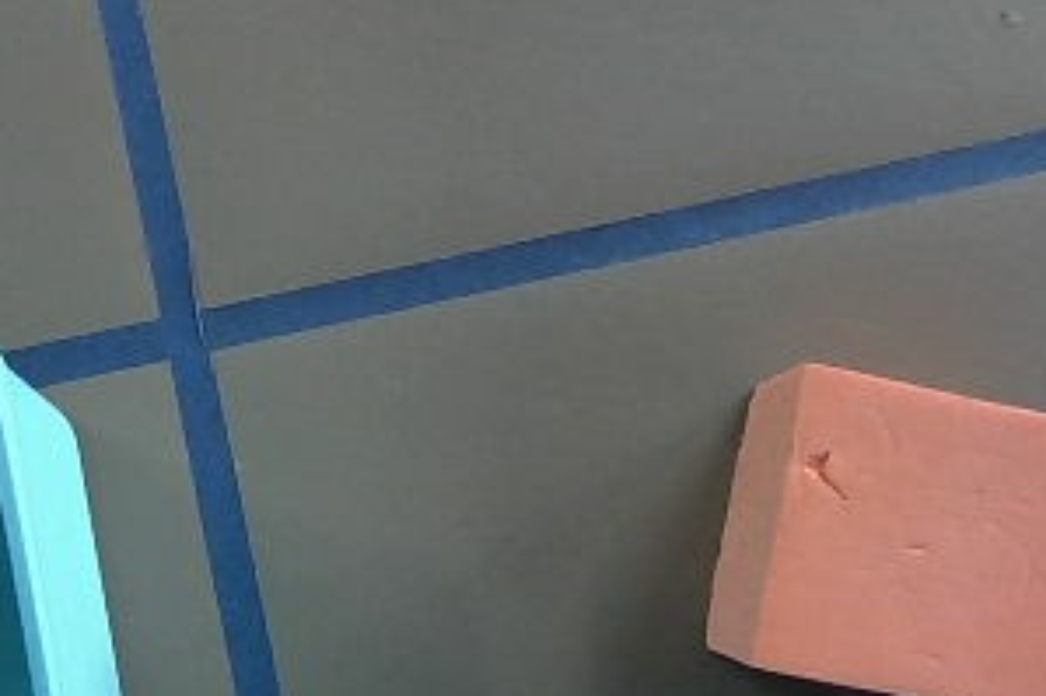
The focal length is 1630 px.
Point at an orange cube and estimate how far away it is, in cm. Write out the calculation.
Pixel: (911, 536)
Opposite edges: (883, 689), (943, 394)
Size in the image = sqrt((943 - 883)^2 + (689 - 394)^2) = 301 px
Actual size ≈ 5.9 cm
Distance = focal length * actual size / size in the image = 1630 * 5.9 / 301 = 32.0 cm
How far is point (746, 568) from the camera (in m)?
0.341
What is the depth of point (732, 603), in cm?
34.6
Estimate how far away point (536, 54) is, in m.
0.389
